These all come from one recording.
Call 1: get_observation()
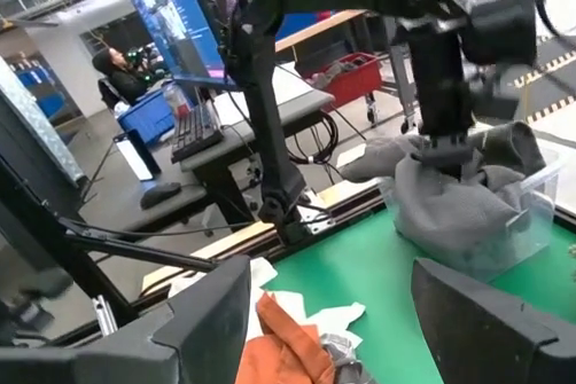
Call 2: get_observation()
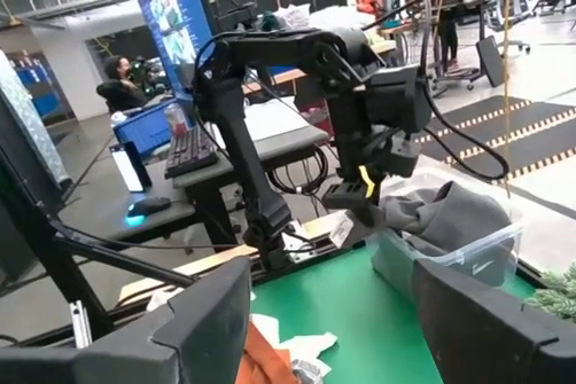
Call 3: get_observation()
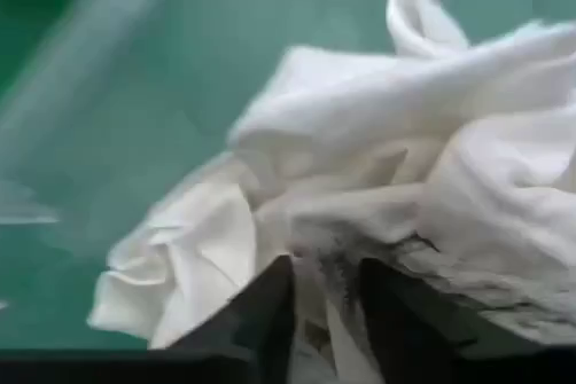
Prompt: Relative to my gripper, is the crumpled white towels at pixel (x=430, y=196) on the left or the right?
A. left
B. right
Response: B.

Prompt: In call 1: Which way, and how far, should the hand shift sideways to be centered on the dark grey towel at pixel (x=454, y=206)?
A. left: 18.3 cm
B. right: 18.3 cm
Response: B.

